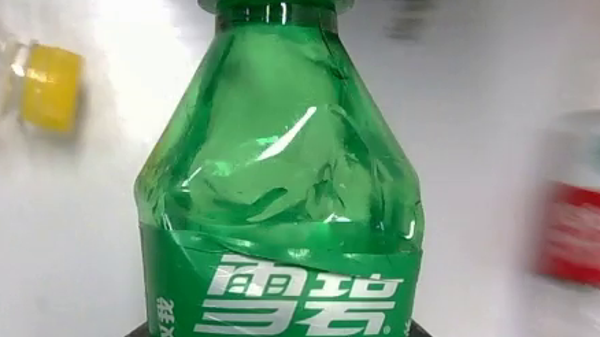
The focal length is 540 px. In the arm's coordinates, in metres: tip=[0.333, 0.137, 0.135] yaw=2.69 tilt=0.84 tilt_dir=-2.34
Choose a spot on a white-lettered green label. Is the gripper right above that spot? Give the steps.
White-lettered green label: at (281, 293)
Where the gripper would land: (285, 317)
Offset right in the image ≈ -0.018 m
Offset up in the image ≈ 0.017 m
Image right, in the arm's axes = (cos(yaw), sin(yaw)) = (cos(2.69), sin(2.69)) = (-0.900, 0.436)
Image up, in the arm's axes = (-sin(yaw), cos(yaw)) = (-0.436, -0.900)
Move = offset right × image right + offset up × image up = -0.018 × (-0.900, 0.436) + 0.017 × (-0.436, -0.900) = (0.009, -0.023) m
Target = tip + move = (0.333, 0.137) + (0.009, -0.023) = (0.342, 0.114) m
Distance to move = √(0.009² + (-0.023)²) = 0.025 m
Lined up (within 0.02 m)? 0.025 ≥ 0.02, so no
